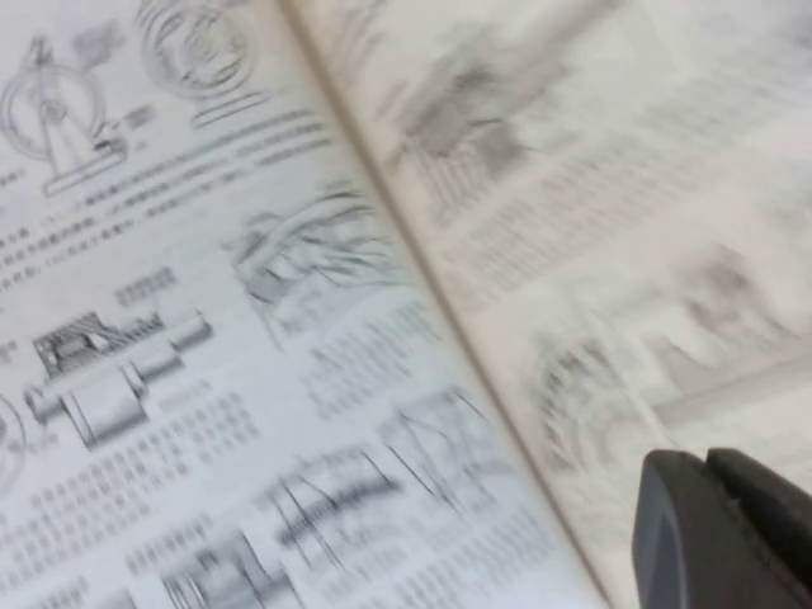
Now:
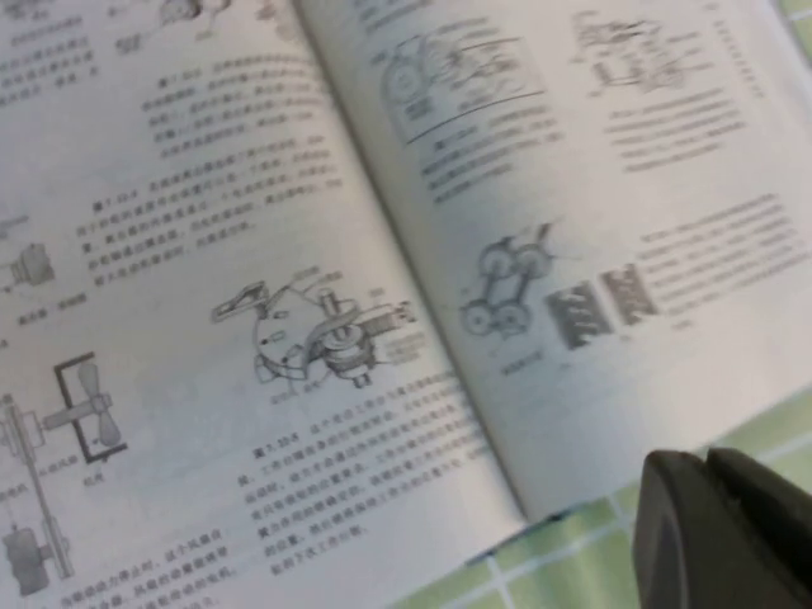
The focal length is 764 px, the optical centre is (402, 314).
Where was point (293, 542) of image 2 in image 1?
out of view
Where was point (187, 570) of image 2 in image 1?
out of view
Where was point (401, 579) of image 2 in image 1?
out of view
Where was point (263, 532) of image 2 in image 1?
out of view
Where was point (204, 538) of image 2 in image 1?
out of view
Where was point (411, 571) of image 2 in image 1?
out of view
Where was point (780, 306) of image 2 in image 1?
out of view
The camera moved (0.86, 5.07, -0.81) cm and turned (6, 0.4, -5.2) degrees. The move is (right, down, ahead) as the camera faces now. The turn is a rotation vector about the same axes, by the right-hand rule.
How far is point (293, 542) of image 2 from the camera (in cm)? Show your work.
In image 1: out of view, so can't triangulate
Depth by eye ≈ 21.9 cm
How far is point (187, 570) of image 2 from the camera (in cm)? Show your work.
In image 1: out of view, so can't triangulate
Depth by eye ≈ 21.4 cm
